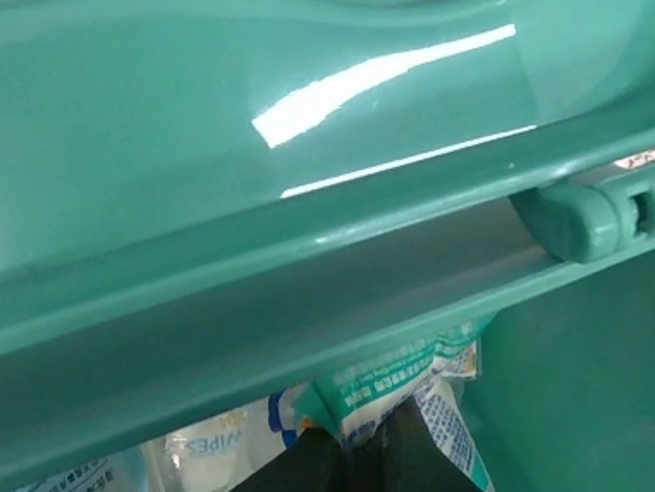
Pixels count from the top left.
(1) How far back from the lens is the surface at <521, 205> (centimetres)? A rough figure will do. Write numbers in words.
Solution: eight centimetres
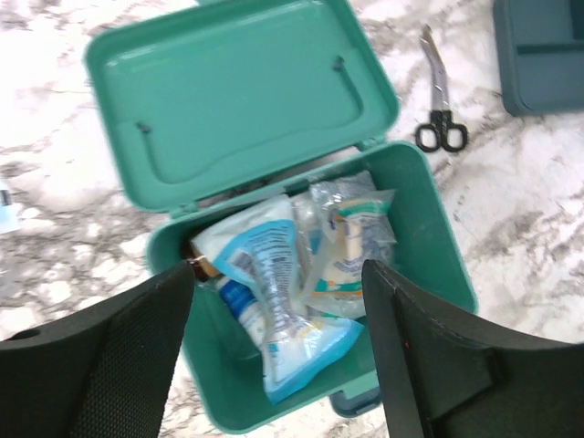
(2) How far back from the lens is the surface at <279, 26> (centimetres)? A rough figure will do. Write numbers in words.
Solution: thirty-one centimetres
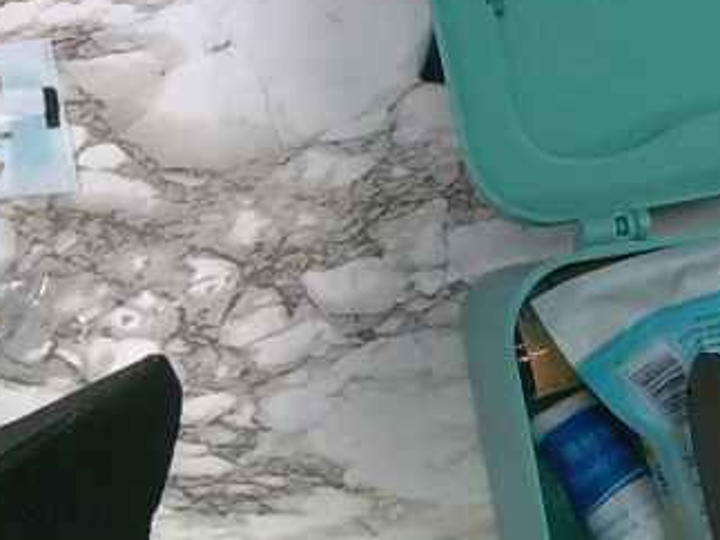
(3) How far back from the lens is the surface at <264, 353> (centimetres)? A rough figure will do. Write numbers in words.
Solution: thirty-five centimetres
